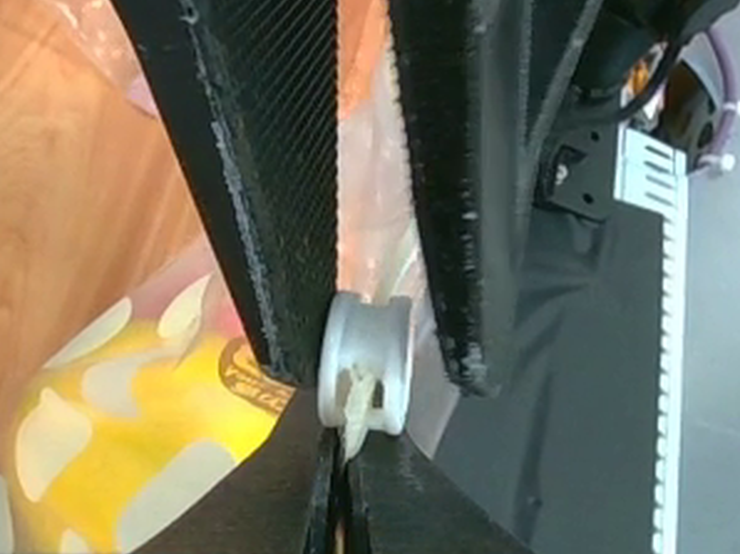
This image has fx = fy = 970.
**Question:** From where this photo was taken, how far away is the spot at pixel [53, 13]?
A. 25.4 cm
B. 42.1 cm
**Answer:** B

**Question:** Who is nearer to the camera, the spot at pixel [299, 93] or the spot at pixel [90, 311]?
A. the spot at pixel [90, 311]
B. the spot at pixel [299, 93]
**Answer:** B

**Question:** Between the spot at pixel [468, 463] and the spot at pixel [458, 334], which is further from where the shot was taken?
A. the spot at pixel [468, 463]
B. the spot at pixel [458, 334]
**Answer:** A

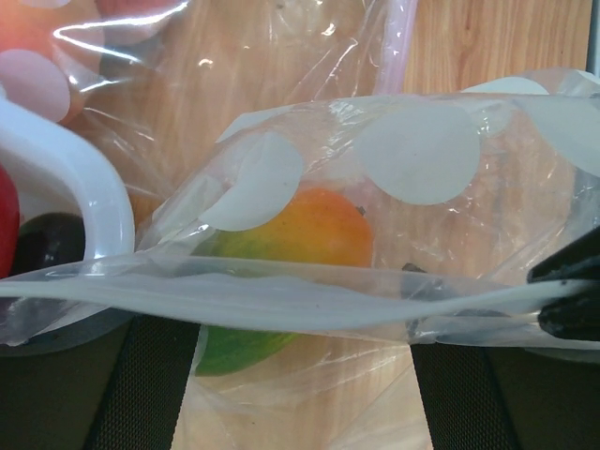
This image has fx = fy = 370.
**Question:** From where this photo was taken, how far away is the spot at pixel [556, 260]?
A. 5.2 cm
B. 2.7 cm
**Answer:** A

